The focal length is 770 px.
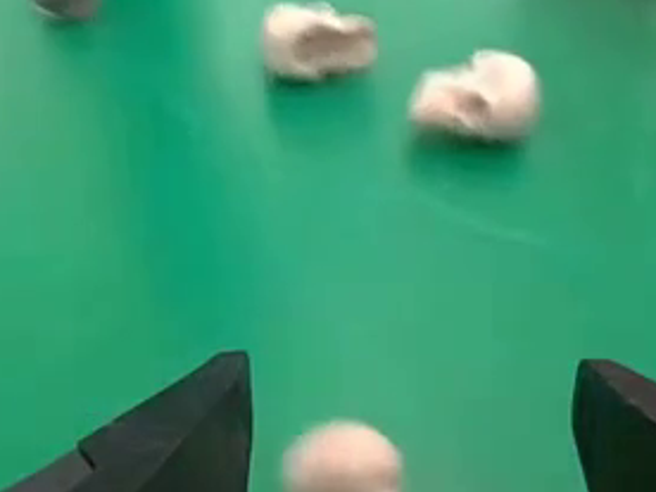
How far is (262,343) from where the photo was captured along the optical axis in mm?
155

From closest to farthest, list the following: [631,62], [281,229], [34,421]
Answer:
[34,421], [281,229], [631,62]

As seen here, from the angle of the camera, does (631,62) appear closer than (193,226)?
No

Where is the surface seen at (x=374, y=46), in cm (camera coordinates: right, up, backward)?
(1.5, 6.3, -24.2)

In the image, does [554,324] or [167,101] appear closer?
[554,324]

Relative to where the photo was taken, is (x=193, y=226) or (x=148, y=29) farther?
(x=148, y=29)

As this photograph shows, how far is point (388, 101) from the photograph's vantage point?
8.64 inches

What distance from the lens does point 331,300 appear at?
16.3 centimetres

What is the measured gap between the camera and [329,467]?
111 mm

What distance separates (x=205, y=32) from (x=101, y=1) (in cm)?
4.5

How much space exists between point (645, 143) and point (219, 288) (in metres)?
0.119

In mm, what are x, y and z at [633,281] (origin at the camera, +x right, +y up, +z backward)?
(67, -8, -166)

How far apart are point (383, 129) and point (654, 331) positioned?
89mm

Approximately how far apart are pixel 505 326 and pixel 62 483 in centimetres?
10.7

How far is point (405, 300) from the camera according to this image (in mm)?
163

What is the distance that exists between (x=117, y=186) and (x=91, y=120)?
32mm

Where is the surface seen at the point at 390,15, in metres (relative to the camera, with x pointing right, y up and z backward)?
(0.021, 0.077, -0.256)

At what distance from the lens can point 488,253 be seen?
0.174m

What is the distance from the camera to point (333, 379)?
147 millimetres

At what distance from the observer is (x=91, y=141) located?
8.15 inches

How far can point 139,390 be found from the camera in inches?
5.82

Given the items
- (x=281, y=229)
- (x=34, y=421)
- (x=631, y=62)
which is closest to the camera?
(x=34, y=421)

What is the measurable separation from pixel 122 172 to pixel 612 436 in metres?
0.143
